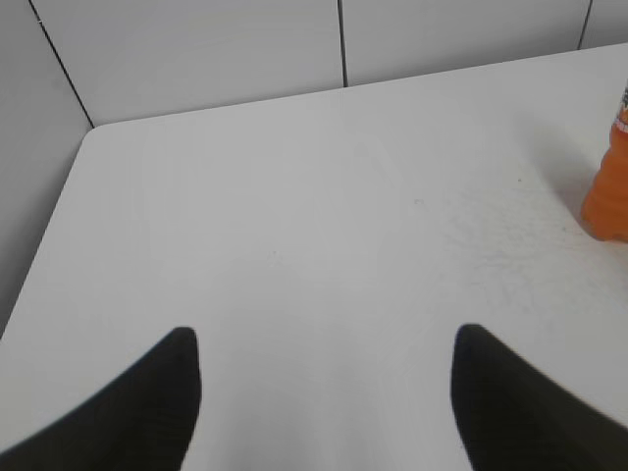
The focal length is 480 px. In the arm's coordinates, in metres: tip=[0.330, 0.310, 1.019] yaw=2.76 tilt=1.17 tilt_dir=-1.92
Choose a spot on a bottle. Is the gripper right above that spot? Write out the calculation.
Bottle: at (604, 206)
Going straight down, the gripper lands: below the picture
Gap right in the picture ≈ 0.250 m
Gap up in the picture ≈ 0.276 m
Picture right, in the arm's axes = (cos(yaw), sin(yaw)) = (cos(2.76), sin(2.76)) = (-0.928, 0.372)
Picture up, in the arm's axes = (-sin(yaw), cos(yaw)) = (-0.372, -0.928)
Move = gap right * picture right + gap up * picture up = 0.250 * (-0.928, 0.372) + 0.276 * (-0.372, -0.928) = (-0.335, -0.163) m
New position = tip + move = (0.330, 0.310) + (-0.335, -0.163) = (-0.005, 0.147) m
Length of the move = sqrt((-0.335)^2 + (-0.163)^2) = 0.373 m
Lined up (within 0.02 m)? 0.373 >= 0.02, so no
